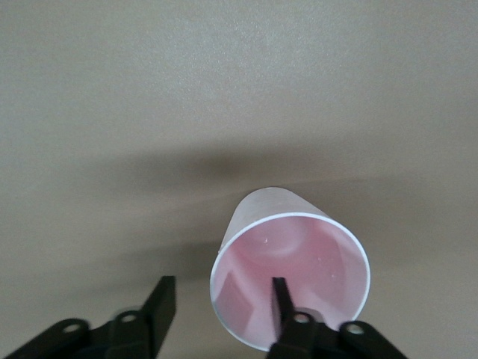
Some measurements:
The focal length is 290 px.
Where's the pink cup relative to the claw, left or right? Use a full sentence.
Relative to the gripper, the pink cup is on the right.

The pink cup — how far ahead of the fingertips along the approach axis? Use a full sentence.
The forward offset of the pink cup from the gripper's fingertips along the approach axis is 5.2 centimeters.

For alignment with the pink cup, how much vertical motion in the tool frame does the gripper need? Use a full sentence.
In the gripper's frame, the pink cup sits relative to its pointing line, up or down, at 1.8 centimeters up.

